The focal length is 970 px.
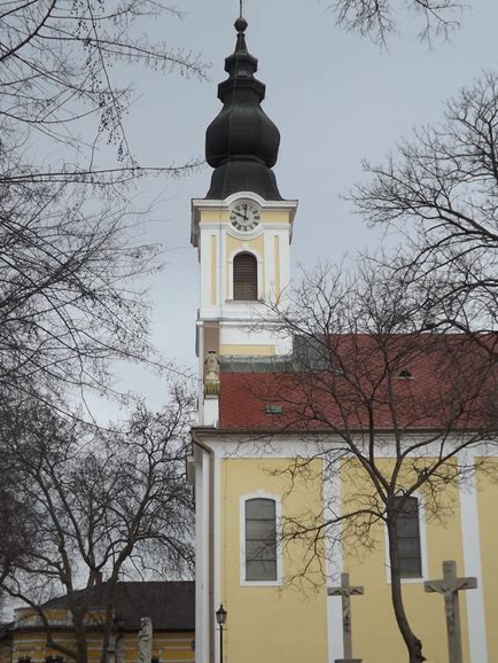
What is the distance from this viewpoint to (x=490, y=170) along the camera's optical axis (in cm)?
1248

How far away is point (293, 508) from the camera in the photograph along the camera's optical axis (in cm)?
2758

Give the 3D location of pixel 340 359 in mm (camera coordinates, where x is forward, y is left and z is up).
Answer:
(18140, -1705, -526)

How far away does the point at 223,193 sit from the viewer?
35.4 metres

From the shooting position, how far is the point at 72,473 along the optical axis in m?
24.4

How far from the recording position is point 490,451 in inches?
1099

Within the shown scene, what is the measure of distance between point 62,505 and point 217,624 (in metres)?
7.27

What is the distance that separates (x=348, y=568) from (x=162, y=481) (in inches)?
326

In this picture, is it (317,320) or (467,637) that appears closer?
(317,320)

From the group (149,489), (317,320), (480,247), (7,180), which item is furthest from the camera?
(149,489)

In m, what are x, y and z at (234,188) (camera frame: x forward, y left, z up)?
(35.71, 0.53, 5.25)

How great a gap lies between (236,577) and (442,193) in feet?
53.3

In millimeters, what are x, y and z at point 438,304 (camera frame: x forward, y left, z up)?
(12291, -2403, 341)

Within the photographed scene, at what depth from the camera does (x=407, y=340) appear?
48.1ft

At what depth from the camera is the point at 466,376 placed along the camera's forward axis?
13400mm

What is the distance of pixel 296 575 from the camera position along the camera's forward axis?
2533 cm

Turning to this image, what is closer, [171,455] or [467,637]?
[467,637]

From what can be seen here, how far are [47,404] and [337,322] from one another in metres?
11.8

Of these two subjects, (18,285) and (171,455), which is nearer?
(18,285)

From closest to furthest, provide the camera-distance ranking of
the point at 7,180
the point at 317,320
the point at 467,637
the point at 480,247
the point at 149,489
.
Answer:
the point at 7,180 → the point at 480,247 → the point at 317,320 → the point at 467,637 → the point at 149,489

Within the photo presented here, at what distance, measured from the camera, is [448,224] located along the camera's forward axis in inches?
521

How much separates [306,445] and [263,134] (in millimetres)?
13941

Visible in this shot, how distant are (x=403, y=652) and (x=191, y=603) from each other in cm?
1986
